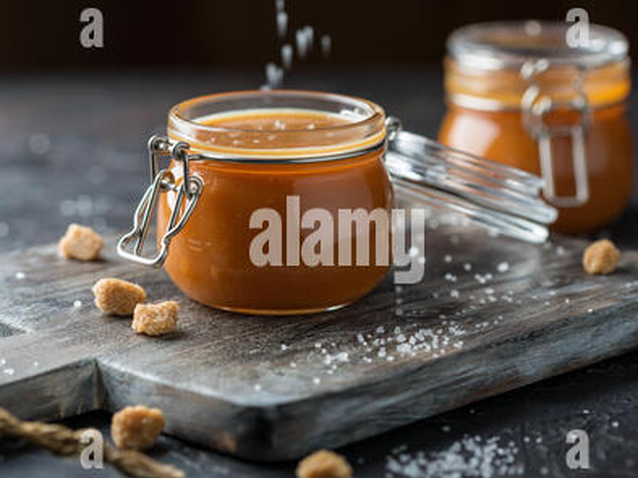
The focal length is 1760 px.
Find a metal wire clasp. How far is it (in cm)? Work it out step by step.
Pixel: (551, 132)
Endpoints: (540, 60), (575, 206)
Size in pixels = √((575 − 540)² + (206 − 60)²) = 150 px
Actual size ≈ 6.5 cm
Distance from the camera = focal length × actual size / size in pixels = 1760 × 6.5 / 150 = 76.3 cm
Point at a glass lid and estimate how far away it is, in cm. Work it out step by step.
Pixel: (533, 44)
Endpoints: (449, 44), (627, 46)
Size in pixels = √((627 − 449)² + (46 − 44)²) = 178 px
Actual size ≈ 8.1 cm
Distance from the camera = focal length × actual size / size in pixels = 1760 × 8.1 / 178 = 80.1 cm
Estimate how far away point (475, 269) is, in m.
0.697
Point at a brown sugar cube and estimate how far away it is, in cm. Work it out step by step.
Pixel: (323, 469)
Endpoints: (297, 470), (350, 467)
Size in pixels = √((350 − 297)² + (470 − 467)²) = 53 px
Actual size ≈ 1.7 cm
Distance from the camera = focal length × actual size / size in pixels = 1760 × 1.7 / 53 = 56.5 cm
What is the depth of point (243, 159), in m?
0.621
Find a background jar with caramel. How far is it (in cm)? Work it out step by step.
Pixel: (546, 112)
Endpoints: (465, 28), (629, 196)
Size in pixels = √((629 − 465)² + (196 − 28)²) = 235 px
Actual size ≈ 10.3 cm
Distance from the camera = focal length × actual size / size in pixels = 1760 × 10.3 / 235 = 77.1 cm
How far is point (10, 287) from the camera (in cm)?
67.0
